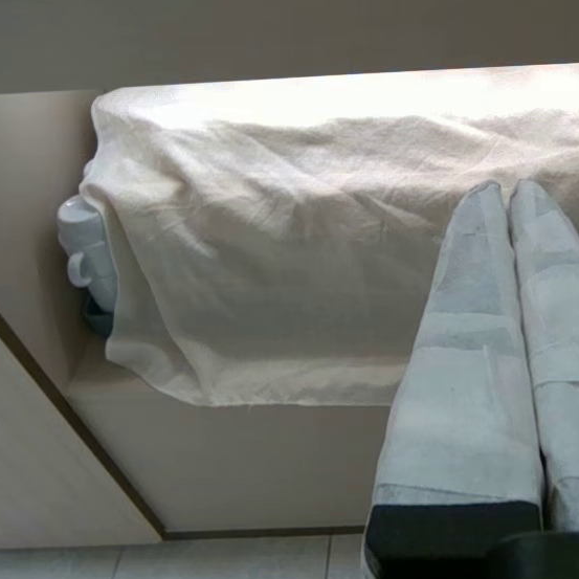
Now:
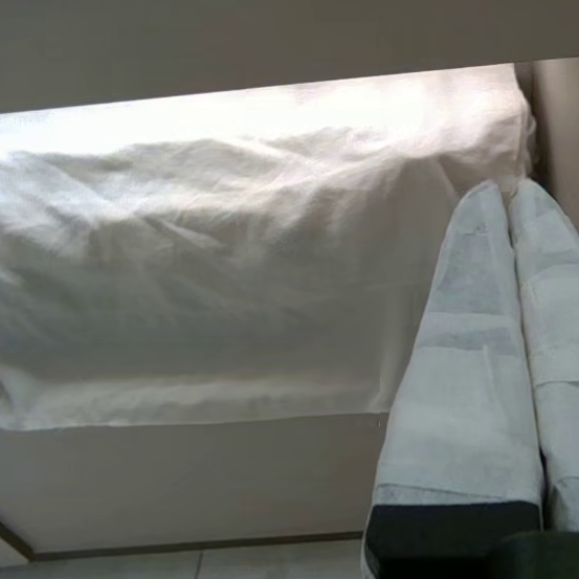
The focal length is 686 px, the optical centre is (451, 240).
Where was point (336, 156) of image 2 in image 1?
[549, 140]
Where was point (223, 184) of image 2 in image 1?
[429, 163]
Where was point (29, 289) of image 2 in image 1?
[223, 262]
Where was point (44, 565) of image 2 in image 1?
[170, 545]
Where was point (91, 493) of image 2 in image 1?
[244, 473]
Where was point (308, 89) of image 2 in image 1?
[504, 71]
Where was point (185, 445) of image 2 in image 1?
[359, 427]
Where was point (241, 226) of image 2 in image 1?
[453, 206]
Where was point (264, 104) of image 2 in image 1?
[461, 84]
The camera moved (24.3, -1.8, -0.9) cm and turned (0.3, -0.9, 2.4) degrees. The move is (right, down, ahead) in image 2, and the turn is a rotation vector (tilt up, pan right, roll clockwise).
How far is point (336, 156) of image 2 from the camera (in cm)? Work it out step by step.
In image 1: (549, 140)
Lens distortion: small
Corrected for the turn = (549, 140) rotated by (-0.3, 0.9, -2.4) degrees = (556, 139)
Shift in x = 556 - 336 = 220 px
Pixels from centre = 556 - 451 = 105 px
Depth = (focal length × move right - pixels from centre × move ahead) / shift = (686 × 24.3 - 105 × (-0.9)) / 220 = (16669.8 - (-94.5)) / 220 = 16764.3 / 220 = 76.2 cm
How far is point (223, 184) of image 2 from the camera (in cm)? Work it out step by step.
In image 1: (429, 163)
Lens distortion: small
Corrected for the turn = (429, 163) rotated by (-0.3, 0.9, -2.4) degrees = (437, 167)
Shift in x = 437 - 223 = 214 px
Pixels from centre = 437 - 451 = -14 px
Depth = (focal length × move right - pixels from centre × move ahead) / shift = (686 × 24.3 - (-14) × (-0.9)) / 214 = (16669.8 - 12.6) / 214 = 16657.2 / 214 = 77.8 cm
